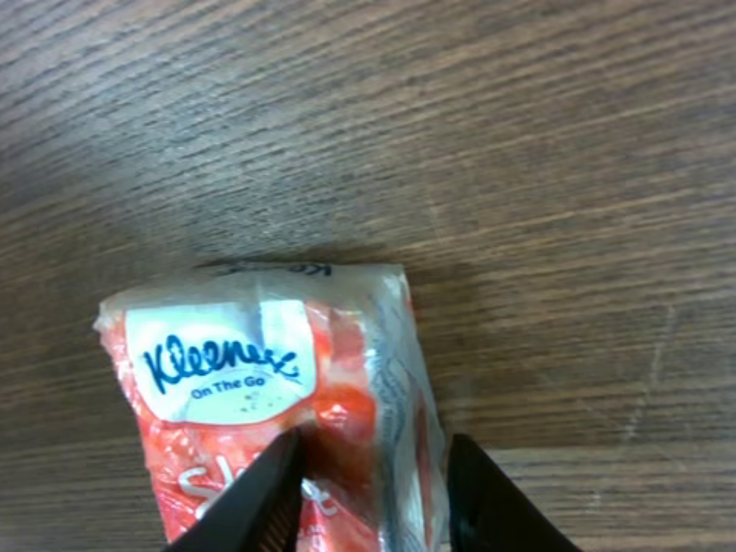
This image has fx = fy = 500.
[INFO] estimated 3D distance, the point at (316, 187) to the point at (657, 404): 0.075 m
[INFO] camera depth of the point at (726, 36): 0.072 m
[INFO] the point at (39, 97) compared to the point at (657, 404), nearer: the point at (657, 404)
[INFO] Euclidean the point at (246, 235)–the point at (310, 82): 0.034 m
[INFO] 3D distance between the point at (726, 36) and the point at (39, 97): 0.135 m
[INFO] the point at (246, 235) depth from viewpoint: 0.106 m
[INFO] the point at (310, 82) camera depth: 0.094 m
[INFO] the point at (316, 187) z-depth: 0.099 m
